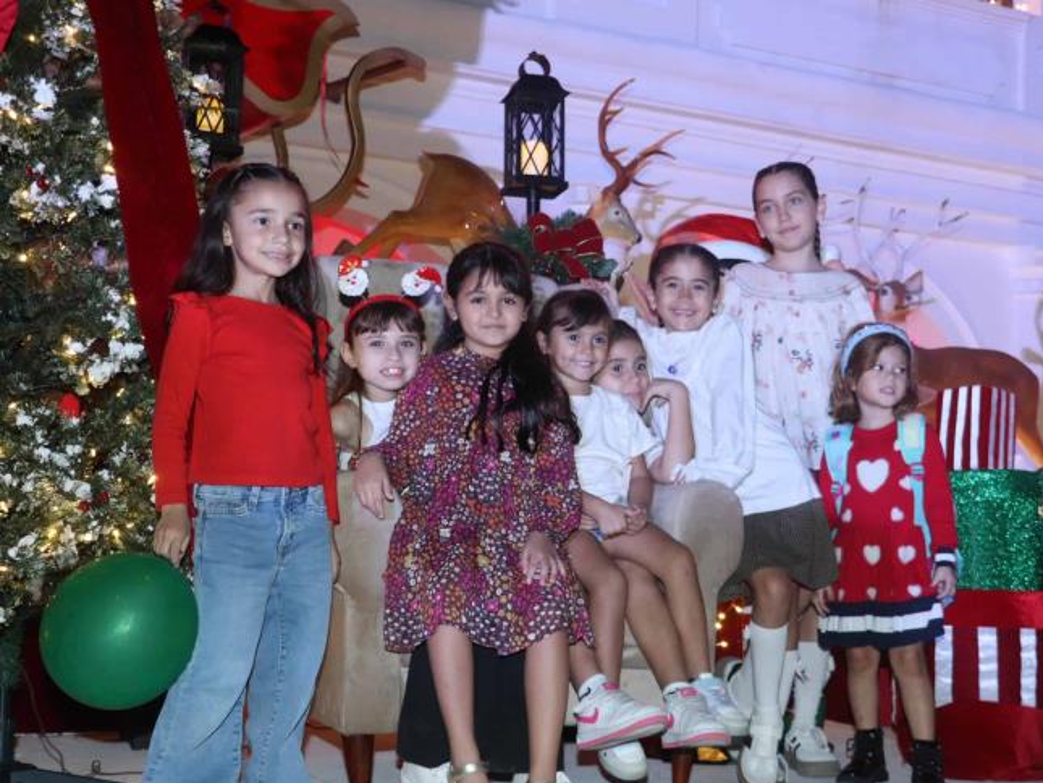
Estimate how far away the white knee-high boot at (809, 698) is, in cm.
416.8
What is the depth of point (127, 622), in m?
2.81
